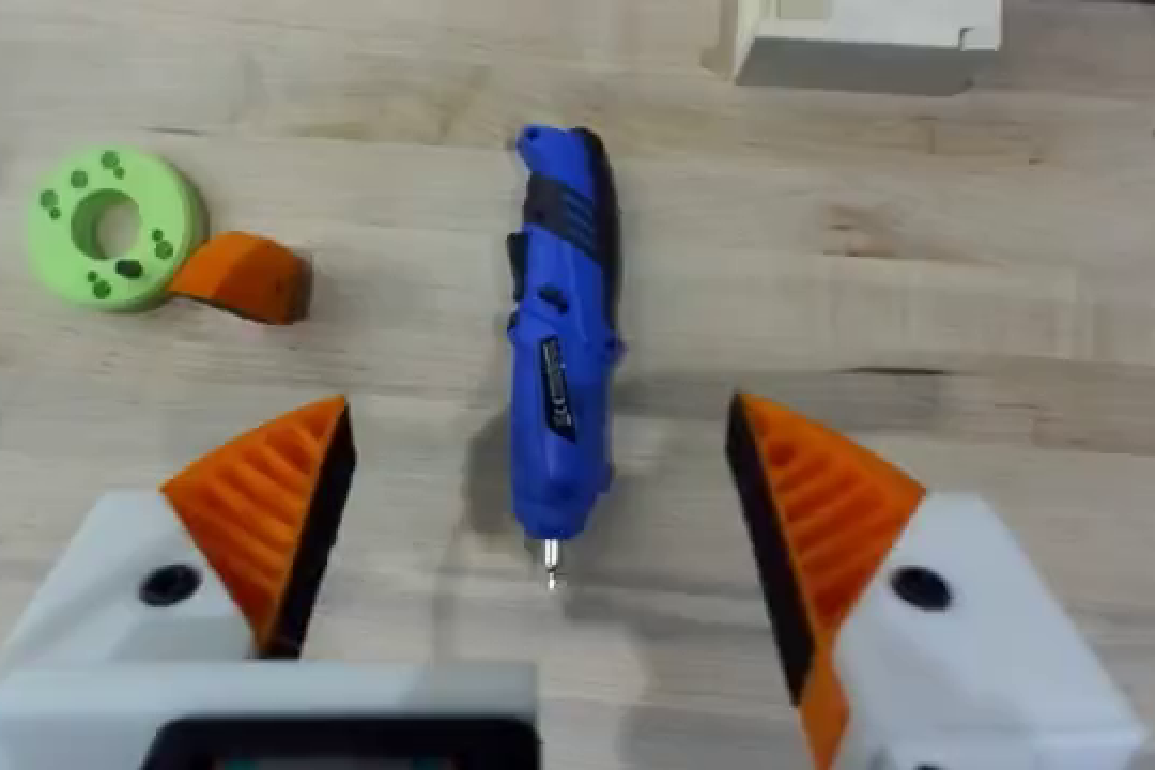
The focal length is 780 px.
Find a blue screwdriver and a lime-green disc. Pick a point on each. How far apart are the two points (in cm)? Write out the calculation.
Blue screwdriver: at (565, 244), depth ≈ 37.8 cm
Lime-green disc: at (103, 178), depth ≈ 41.0 cm
Offset across the image ≈ 24.3 cm
Depth offset = 41.0 - 37.8 = 3.2 cm
Straight-line distance = √(offset across the image² + depth offset²) = √(24.3² + 3.2²) = 24.5 cm
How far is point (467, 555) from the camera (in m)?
0.41
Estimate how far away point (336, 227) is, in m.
0.42
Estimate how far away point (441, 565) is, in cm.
40.7
